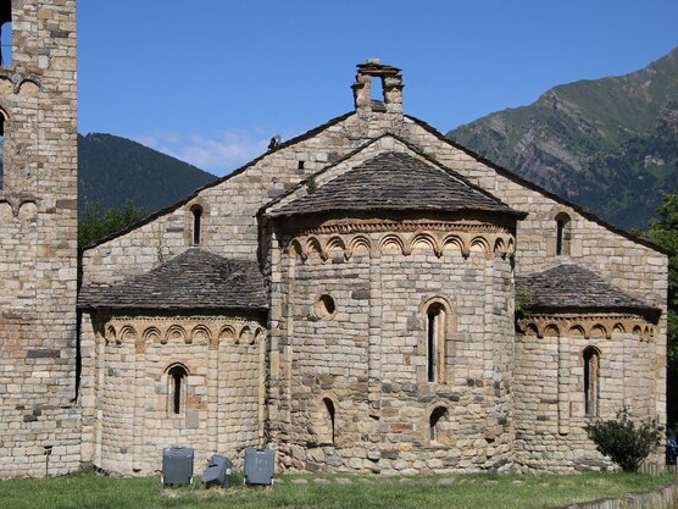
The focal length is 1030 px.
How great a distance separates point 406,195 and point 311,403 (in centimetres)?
485

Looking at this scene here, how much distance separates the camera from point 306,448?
22077 mm

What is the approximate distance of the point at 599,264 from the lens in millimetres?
25140

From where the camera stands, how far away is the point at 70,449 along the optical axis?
23.7 metres

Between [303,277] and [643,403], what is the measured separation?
857 centimetres

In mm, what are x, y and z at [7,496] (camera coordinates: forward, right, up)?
(17893, -5741, -4187)

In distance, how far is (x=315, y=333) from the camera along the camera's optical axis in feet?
72.2

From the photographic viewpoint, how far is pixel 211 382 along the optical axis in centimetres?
2287

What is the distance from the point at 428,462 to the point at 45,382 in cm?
897

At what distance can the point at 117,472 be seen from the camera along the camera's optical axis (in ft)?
75.3

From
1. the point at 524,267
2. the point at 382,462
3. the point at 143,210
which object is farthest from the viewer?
the point at 143,210

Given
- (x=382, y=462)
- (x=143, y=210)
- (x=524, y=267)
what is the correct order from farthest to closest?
(x=143, y=210), (x=524, y=267), (x=382, y=462)

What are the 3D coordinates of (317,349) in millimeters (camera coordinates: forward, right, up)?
(21936, -453, -2021)

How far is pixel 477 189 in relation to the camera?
22710 mm

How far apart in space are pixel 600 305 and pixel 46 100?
13572mm

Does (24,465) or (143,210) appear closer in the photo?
(24,465)

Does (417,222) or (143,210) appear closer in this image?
(417,222)

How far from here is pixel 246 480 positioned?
18012 millimetres

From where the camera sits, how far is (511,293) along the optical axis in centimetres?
2279

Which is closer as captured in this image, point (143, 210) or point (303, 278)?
point (303, 278)

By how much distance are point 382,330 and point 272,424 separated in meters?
3.69

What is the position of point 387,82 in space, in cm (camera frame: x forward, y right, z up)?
(2541, 119, 423)

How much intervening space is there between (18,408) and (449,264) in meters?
10.2
